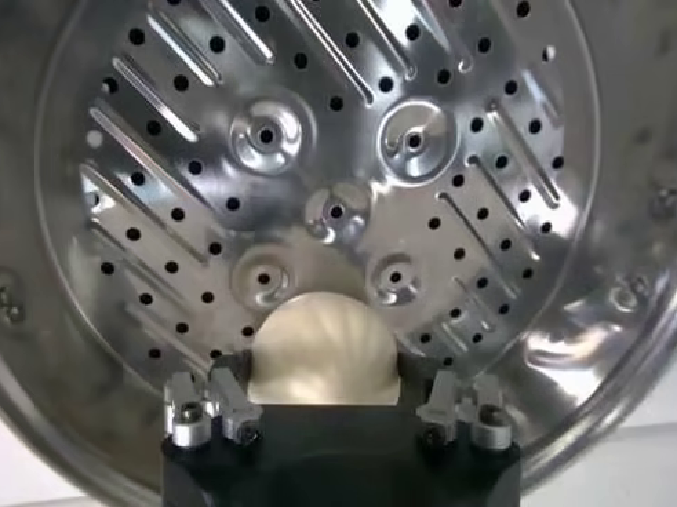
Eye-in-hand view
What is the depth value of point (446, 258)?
25.3cm.
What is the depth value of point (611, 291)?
24.0cm.
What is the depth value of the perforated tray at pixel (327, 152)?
22.1cm.
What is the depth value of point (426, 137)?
22.6cm.
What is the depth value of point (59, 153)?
19.3cm.
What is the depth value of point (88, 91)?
18.9cm.
